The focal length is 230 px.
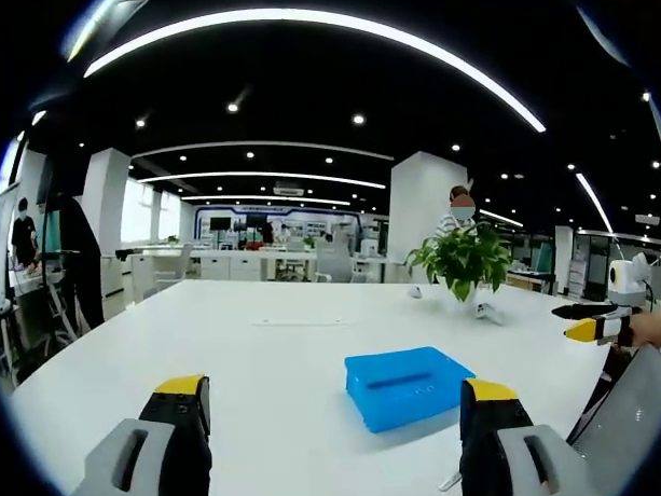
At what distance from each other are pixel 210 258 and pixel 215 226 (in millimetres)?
2818

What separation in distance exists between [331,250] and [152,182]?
209.93 inches

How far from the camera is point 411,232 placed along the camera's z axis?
3216 mm

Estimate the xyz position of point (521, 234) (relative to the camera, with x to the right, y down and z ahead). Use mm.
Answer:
(4434, -460, 3945)

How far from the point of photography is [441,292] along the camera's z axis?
1.065 metres

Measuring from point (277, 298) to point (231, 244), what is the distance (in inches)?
193.57

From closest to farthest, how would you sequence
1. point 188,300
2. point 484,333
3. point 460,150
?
point 484,333 → point 188,300 → point 460,150

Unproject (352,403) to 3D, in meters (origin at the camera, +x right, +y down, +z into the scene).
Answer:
(0.029, 0.218, 0.265)

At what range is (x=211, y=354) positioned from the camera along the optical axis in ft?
1.194

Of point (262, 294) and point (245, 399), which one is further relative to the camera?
point (262, 294)

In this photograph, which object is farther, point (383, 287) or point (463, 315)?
point (383, 287)

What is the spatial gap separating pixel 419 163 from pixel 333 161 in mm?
1928

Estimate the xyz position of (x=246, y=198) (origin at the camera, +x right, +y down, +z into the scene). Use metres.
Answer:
(-2.061, -1.237, 5.258)

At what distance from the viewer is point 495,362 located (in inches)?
13.48

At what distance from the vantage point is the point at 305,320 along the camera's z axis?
0.608 meters

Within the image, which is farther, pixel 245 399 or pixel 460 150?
pixel 460 150

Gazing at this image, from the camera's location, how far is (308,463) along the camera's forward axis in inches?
6.05

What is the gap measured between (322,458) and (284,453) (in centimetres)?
4.3

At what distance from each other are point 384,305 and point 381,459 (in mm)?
665

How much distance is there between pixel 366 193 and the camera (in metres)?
5.085

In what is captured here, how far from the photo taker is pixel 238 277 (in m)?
2.530

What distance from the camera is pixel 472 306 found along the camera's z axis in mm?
691

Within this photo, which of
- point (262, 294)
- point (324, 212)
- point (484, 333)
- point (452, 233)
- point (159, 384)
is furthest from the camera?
point (324, 212)
